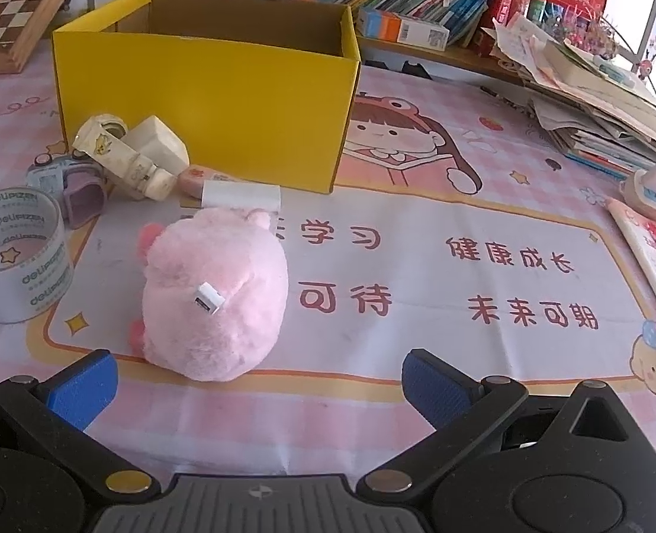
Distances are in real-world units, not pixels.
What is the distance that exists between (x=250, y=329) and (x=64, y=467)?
0.138 m

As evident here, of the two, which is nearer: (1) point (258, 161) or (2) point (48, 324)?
(2) point (48, 324)

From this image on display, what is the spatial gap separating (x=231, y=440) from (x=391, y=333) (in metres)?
0.120

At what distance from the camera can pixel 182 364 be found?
7.79 inches

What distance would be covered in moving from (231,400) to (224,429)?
17mm

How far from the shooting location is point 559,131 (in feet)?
1.864

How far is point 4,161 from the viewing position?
0.313 metres

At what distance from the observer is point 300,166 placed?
1.129 feet

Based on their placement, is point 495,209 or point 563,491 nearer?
point 563,491

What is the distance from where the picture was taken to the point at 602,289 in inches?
14.22

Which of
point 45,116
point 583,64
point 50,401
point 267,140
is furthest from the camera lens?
point 583,64

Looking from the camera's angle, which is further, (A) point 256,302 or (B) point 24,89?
(B) point 24,89

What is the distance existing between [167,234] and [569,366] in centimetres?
28.5

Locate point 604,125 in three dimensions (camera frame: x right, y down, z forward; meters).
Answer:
(0.398, -0.187, 0.511)

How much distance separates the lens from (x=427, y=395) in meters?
0.120

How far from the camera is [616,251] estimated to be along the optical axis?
416 millimetres

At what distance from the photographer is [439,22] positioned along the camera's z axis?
0.664 metres

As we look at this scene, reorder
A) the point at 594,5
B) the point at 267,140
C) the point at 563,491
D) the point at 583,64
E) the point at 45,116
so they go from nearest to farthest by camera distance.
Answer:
the point at 563,491, the point at 267,140, the point at 45,116, the point at 583,64, the point at 594,5

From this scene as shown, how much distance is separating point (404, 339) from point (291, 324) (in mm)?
72

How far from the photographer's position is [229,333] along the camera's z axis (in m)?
0.185

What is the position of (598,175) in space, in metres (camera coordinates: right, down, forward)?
(0.402, -0.124, 0.549)

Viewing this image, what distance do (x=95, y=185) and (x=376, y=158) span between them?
264 mm

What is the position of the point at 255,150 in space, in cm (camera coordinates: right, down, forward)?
(-5.5, -9.1, 33.3)
